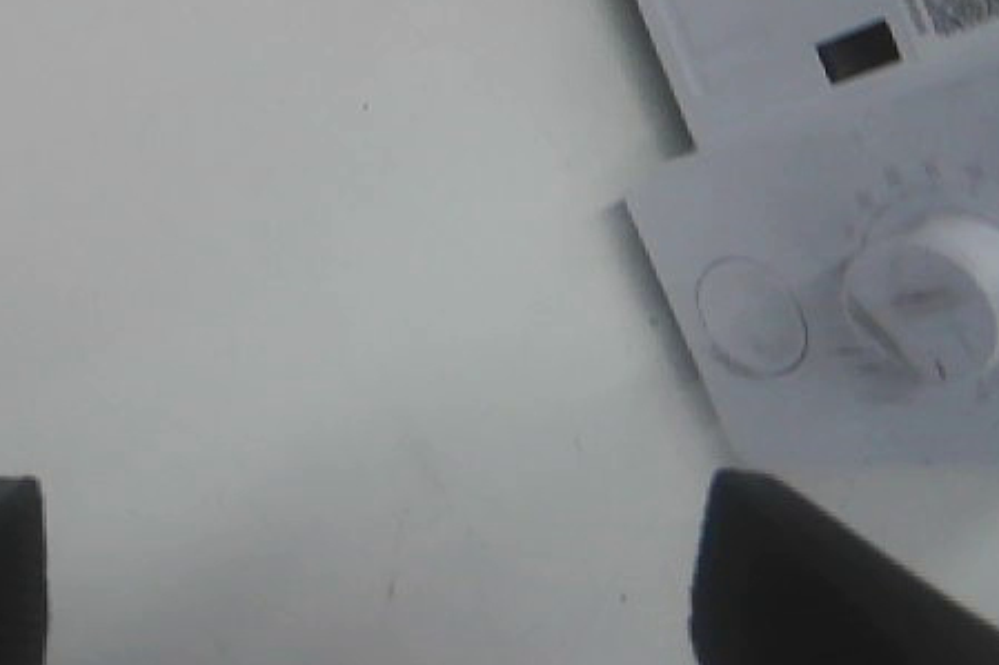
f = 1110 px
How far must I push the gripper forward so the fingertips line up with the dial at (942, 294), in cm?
Looks like 11.9 centimetres.
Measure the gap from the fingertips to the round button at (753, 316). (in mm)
I'd put it at 218 millimetres.
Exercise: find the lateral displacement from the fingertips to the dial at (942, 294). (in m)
That's 0.124 metres right.
